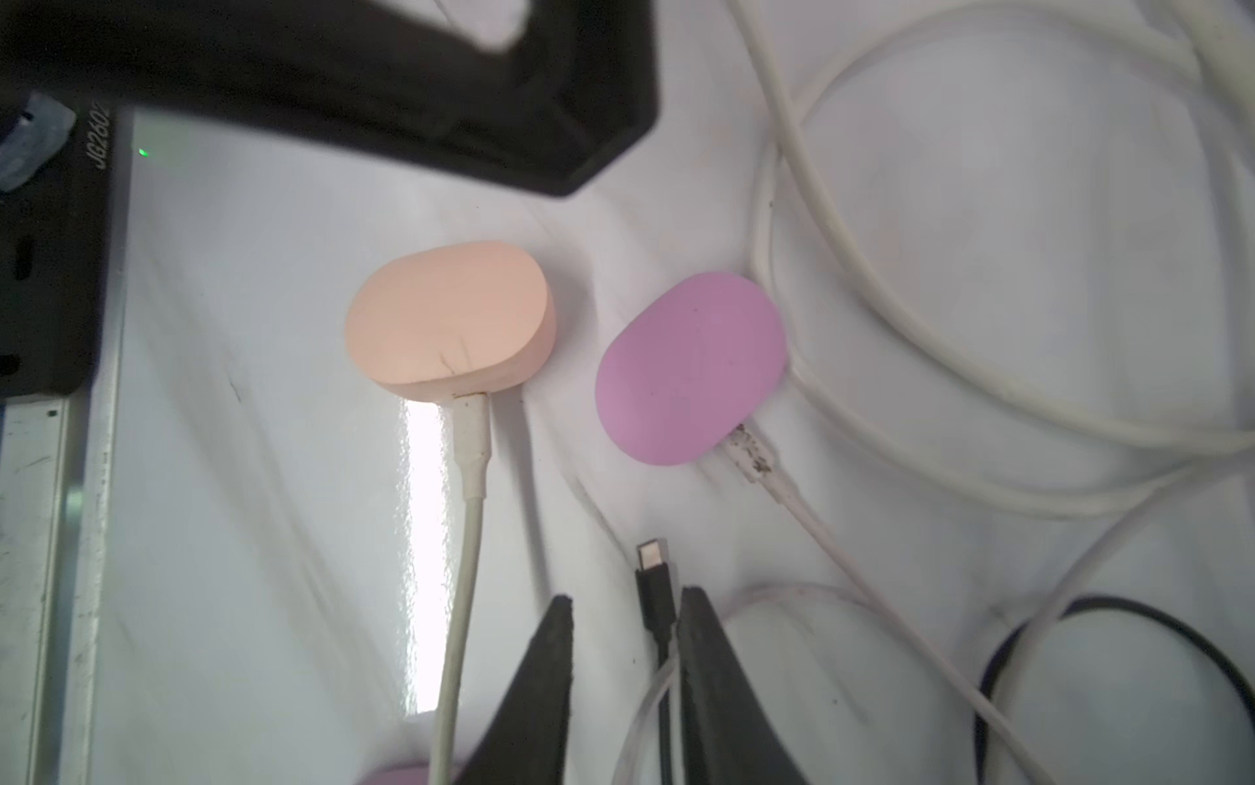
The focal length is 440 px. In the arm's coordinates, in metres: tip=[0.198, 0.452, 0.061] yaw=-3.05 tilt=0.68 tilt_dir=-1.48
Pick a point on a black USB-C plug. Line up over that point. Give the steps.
Black USB-C plug: pixel (654, 558)
Where the gripper would land: (615, 583)
Offset right in the image ≈ 0.012 m
Offset up in the image ≈ 0.007 m
Image right, in the arm's axes = (cos(yaw), sin(yaw)) = (cos(-3.05), sin(-3.05)) = (-0.996, -0.091)
Image up, in the arm's axes = (-sin(yaw), cos(yaw)) = (0.091, -0.996)
Move = offset right * image right + offset up * image up = 0.012 * (-0.996, -0.091) + 0.007 * (0.091, -0.996) = (-0.011, -0.008) m
New position = tip + move = (0.198, 0.452) + (-0.011, -0.008) = (0.187, 0.444) m
Distance to move = sqrt((-0.011)^2 + (-0.008)^2) = 0.014 m
Already lined up (within 0.02 m)? 0.014 < 0.02, so yes
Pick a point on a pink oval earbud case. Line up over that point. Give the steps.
Pink oval earbud case: pixel (689, 366)
Where the gripper would land: (615, 583)
Offset right in the image ≈ 0.020 m
Offset up in the image ≈ 0.058 m
Image right, in the arm's axes = (cos(yaw), sin(yaw)) = (cos(-3.05), sin(-3.05)) = (-0.996, -0.091)
Image up, in the arm's axes = (-sin(yaw), cos(yaw)) = (0.091, -0.996)
Move = offset right * image right + offset up * image up = 0.020 * (-0.996, -0.091) + 0.058 * (0.091, -0.996) = (-0.015, -0.060) m
New position = tip + move = (0.198, 0.452) + (-0.015, -0.060) = (0.183, 0.392) m
Distance to move = sqrt((-0.015)^2 + (-0.060)^2) = 0.062 m
Already lined up (within 0.02 m)? 0.062 >= 0.02, so no
